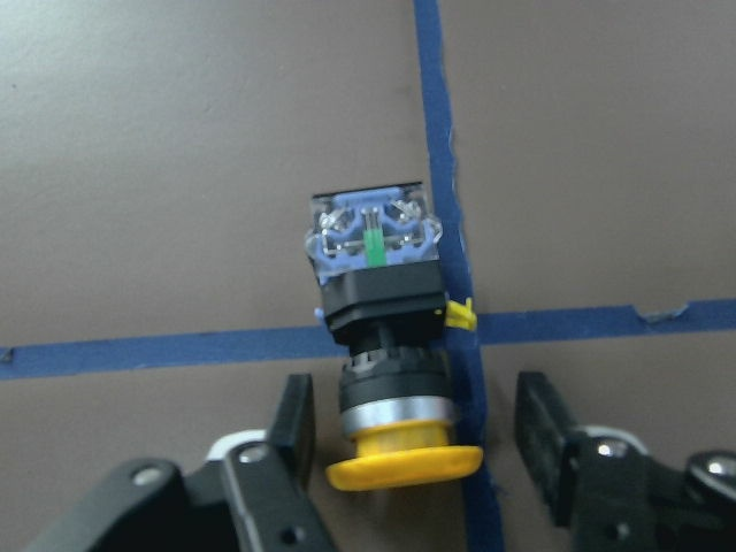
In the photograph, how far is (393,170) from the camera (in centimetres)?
18.7

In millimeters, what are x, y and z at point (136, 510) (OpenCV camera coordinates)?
(-41, 40, 90)

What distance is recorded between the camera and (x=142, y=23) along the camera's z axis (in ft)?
0.706

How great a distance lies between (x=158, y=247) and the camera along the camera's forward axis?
0.589ft

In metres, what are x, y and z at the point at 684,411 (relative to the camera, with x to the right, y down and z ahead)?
(0.089, 0.040, 0.155)

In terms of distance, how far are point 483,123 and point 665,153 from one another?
0.207ft

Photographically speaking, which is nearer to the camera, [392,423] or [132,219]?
[392,423]

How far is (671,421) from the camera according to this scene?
0.154 metres

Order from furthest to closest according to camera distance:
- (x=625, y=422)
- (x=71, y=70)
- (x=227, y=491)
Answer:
(x=71, y=70), (x=625, y=422), (x=227, y=491)

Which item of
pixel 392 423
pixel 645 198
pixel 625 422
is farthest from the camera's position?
pixel 645 198

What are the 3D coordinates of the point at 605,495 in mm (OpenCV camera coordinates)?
(40, 39, 95)

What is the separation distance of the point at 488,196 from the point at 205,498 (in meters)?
0.128

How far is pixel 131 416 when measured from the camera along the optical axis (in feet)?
0.526

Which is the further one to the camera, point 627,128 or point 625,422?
point 627,128

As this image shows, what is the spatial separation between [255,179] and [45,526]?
0.122 m

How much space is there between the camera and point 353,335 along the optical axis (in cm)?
14.5

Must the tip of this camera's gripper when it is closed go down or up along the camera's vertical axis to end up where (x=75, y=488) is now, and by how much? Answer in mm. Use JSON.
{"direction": "down", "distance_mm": 23}

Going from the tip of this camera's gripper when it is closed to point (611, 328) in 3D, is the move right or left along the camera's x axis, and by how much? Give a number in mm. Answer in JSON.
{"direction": "right", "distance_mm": 60}

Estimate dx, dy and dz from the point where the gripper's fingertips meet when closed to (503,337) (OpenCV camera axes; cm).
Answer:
(2.7, -1.9, 0.6)

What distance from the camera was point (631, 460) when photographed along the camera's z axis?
104mm

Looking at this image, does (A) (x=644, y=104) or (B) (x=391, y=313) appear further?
(A) (x=644, y=104)

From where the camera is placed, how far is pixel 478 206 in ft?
0.593

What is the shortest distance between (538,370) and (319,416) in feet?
0.219

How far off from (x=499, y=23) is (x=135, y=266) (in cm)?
16.2

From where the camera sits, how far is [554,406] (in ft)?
0.421

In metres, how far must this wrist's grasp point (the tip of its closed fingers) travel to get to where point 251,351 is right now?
0.053

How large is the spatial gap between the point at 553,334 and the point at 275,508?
105 mm
